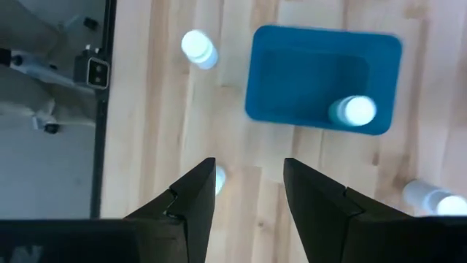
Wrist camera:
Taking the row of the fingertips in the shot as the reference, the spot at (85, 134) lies above it.
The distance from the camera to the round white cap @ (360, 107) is 29.4 centimetres.
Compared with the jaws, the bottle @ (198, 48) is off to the left.
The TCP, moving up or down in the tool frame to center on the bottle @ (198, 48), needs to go 4.6 centimetres up.
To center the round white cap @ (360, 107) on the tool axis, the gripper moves 14.9 centimetres to the right and 2.0 centimetres down.
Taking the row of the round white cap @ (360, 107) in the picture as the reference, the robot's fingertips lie below it.
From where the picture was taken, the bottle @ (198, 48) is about 32.0 centimetres away.
